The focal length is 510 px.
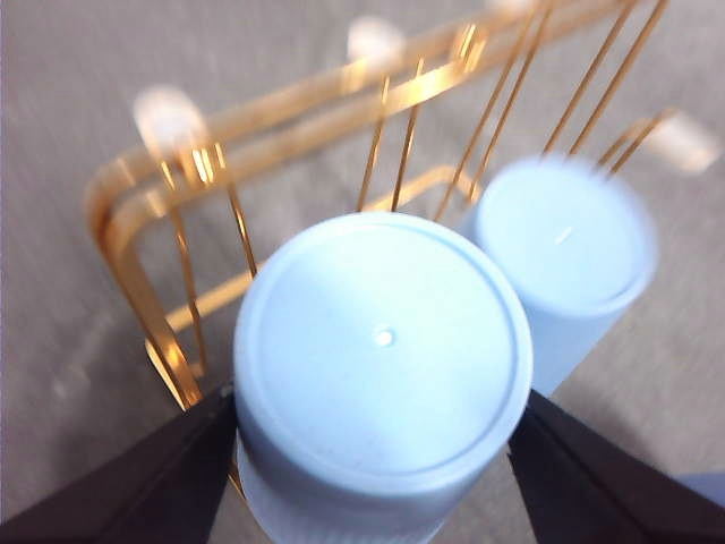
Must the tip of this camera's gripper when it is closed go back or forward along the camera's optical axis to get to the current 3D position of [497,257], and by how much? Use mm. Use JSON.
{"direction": "forward", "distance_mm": 29}

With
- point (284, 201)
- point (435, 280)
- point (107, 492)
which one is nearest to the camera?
point (107, 492)

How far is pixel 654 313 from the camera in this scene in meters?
0.34

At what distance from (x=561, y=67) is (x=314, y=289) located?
442 mm

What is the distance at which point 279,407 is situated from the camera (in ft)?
0.28

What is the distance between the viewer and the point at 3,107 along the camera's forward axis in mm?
351

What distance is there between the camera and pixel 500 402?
91mm

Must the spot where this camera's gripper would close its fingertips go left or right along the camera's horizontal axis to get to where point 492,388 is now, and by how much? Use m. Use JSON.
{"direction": "right", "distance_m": 0.020}

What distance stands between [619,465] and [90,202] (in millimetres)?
329

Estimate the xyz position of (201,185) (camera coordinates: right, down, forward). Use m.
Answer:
(-0.040, -0.021, 0.122)

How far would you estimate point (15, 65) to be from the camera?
372 mm

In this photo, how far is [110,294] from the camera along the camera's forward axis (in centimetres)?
29.1

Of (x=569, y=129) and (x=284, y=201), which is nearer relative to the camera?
(x=284, y=201)

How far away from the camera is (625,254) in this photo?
16.1 centimetres

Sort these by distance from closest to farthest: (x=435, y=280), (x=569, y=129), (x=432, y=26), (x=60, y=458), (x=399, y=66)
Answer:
(x=435, y=280) < (x=399, y=66) < (x=60, y=458) < (x=569, y=129) < (x=432, y=26)

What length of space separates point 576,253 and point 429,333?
0.271ft

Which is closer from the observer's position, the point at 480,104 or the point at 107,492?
the point at 107,492

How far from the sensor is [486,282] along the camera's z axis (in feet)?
0.34

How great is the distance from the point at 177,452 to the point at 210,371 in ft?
0.64

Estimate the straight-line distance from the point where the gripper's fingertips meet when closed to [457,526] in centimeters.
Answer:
16.7

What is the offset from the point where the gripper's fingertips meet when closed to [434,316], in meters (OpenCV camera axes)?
(0.011, -0.021, -0.025)

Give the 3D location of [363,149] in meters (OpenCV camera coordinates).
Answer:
(-0.006, -0.090, 0.375)

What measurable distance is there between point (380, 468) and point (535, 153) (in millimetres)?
361

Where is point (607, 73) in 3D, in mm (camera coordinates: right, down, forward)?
(211, -178, 461)

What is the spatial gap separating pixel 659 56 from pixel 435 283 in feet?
1.66

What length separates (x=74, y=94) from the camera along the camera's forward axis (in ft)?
1.20

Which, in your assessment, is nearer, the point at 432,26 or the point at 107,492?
the point at 107,492
